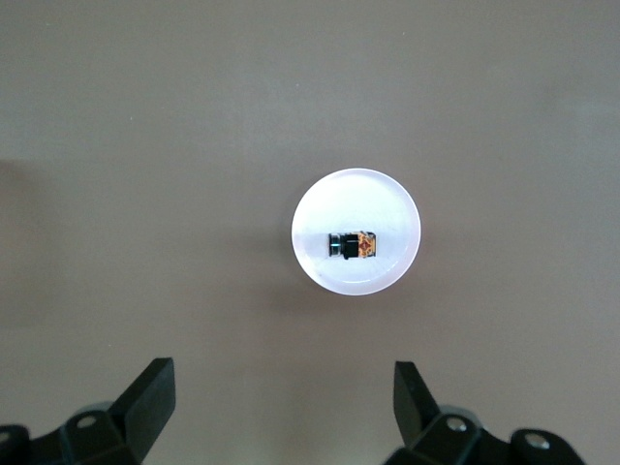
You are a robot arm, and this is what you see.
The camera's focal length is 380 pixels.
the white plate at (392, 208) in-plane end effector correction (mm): right 130, up 52
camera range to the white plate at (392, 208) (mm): 538
